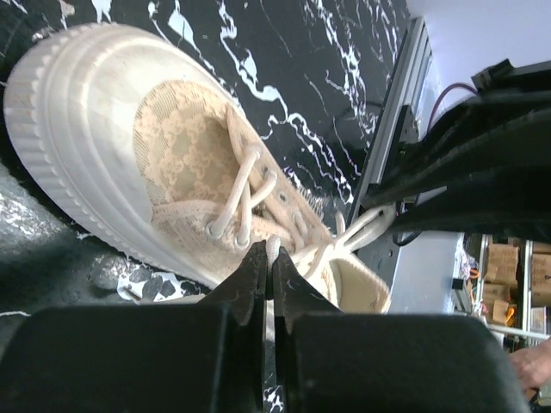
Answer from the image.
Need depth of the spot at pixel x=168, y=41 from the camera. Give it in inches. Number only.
7.8
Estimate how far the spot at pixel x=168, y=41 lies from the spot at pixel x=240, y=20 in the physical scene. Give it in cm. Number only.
7.2
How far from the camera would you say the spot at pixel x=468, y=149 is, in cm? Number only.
14.7
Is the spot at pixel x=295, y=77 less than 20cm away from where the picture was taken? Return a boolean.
false
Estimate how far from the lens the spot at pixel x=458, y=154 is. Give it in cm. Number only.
15.1
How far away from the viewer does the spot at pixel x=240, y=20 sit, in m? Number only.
0.244
